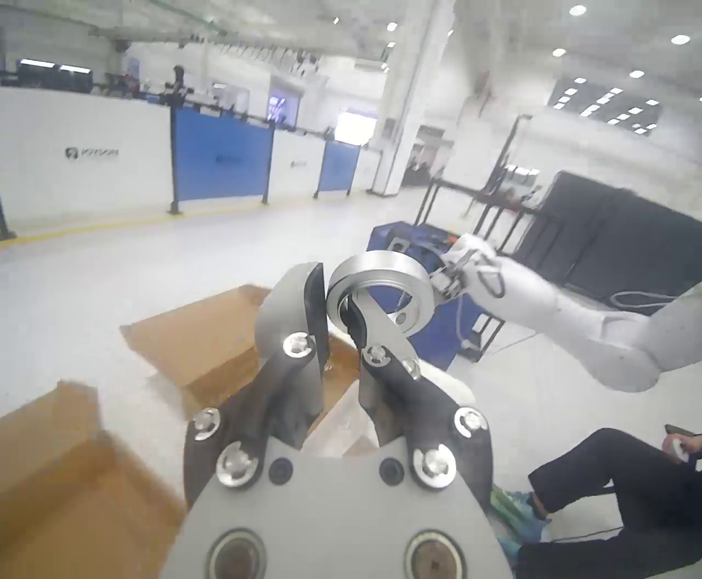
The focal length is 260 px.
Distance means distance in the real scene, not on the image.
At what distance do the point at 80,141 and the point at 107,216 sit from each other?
29.83 inches

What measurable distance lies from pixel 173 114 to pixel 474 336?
3.672m

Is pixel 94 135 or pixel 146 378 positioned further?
pixel 94 135

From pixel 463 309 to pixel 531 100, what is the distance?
6.711 metres

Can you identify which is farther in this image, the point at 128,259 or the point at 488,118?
the point at 488,118

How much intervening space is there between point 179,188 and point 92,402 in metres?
3.394

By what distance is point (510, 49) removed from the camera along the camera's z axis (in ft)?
16.875

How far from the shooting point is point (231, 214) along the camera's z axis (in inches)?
145.38

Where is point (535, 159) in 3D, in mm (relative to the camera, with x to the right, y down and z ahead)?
(3956, -2630, 5056)

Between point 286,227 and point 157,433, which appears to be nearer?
point 157,433

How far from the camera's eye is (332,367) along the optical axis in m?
0.633

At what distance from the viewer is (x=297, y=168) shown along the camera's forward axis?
173.79 inches

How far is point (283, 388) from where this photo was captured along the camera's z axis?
8.2cm

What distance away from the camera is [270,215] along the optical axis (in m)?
4.031

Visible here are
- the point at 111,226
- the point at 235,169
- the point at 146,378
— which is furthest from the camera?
the point at 235,169

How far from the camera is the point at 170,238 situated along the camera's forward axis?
104.14 inches

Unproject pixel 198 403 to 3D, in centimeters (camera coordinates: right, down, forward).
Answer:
(-22.0, 17.8, 40.2)

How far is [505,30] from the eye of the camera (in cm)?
475.3

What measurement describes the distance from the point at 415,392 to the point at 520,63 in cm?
797.9

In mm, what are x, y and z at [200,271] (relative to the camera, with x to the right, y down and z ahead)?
(-1189, -158, 2228)

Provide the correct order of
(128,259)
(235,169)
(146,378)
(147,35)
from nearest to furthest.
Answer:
1. (146,378)
2. (128,259)
3. (235,169)
4. (147,35)

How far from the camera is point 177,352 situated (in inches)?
19.35

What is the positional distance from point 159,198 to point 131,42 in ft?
11.819
